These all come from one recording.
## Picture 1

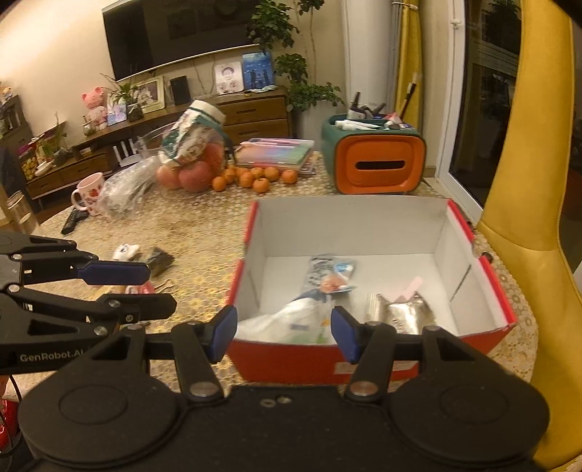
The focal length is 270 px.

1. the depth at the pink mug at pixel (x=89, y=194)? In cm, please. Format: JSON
{"value_cm": 55.9}
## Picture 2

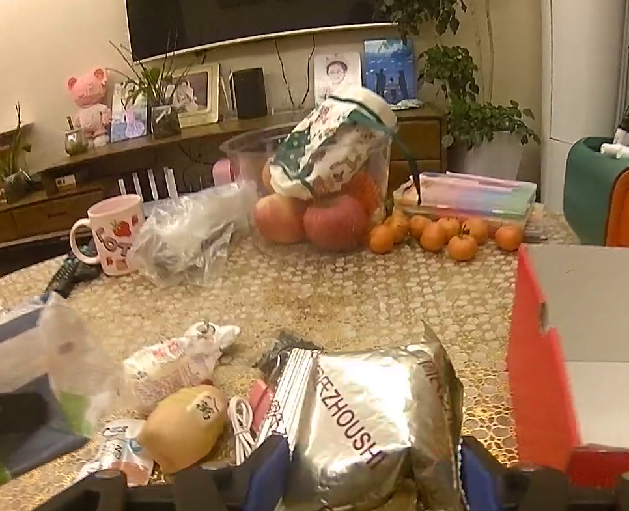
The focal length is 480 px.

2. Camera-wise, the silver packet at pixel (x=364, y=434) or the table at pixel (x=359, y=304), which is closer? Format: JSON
{"value": "silver packet"}
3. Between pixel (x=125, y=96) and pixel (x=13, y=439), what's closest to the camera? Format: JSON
{"value": "pixel (x=13, y=439)"}
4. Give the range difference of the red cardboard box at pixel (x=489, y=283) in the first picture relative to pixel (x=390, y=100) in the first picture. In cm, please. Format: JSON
{"value_cm": -110.0}
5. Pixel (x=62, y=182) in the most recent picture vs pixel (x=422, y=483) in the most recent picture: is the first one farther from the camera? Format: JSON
{"value": true}
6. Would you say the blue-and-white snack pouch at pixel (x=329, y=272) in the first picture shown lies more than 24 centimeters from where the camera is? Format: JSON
{"value": true}
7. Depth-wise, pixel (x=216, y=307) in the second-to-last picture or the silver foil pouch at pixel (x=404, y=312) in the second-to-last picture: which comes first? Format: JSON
{"value": "silver foil pouch at pixel (x=404, y=312) in the second-to-last picture"}
